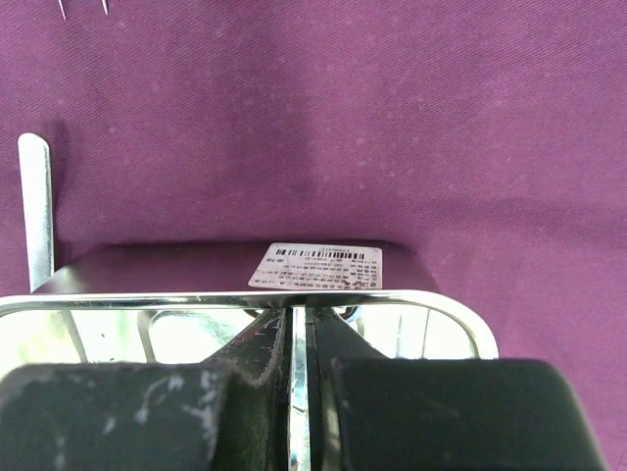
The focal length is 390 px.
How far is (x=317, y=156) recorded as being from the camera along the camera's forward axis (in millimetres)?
126

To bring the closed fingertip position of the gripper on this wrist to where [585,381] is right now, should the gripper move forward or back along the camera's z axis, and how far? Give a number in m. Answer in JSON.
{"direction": "forward", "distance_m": 0.023}

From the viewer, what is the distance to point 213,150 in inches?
4.92

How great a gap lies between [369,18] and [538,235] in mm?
96

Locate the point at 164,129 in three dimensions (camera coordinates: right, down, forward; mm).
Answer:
(-47, -35, 121)

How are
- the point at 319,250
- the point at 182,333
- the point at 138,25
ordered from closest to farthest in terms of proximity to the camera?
the point at 138,25, the point at 319,250, the point at 182,333

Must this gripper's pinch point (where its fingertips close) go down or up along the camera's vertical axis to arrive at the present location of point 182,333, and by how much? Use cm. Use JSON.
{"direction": "down", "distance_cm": 1.8}

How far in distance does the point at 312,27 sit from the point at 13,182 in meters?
0.111

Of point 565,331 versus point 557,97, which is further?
point 565,331

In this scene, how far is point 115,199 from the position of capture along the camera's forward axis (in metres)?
0.132

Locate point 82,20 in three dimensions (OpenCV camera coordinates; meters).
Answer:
(-0.066, -0.062, 0.108)

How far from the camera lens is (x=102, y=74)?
0.114 meters

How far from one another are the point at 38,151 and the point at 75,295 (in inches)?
2.10

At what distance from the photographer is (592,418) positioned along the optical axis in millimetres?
182

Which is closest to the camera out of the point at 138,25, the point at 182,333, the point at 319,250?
the point at 138,25

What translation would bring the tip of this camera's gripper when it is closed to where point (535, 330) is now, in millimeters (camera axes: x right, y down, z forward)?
(97, 18, 10)

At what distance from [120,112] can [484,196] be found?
12.4 cm

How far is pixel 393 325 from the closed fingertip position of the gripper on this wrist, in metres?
0.039

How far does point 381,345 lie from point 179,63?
12.7cm

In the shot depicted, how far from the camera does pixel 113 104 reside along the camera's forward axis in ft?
0.388

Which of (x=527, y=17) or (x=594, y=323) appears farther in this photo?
(x=594, y=323)

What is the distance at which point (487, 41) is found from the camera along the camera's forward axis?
0.112m

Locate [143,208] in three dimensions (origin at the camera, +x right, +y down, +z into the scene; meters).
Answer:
(-0.059, -0.011, 0.134)

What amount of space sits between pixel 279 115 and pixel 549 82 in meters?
0.084

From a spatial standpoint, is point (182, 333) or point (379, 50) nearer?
point (379, 50)

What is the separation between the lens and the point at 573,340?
0.162 meters

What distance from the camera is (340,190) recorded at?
13.2 centimetres
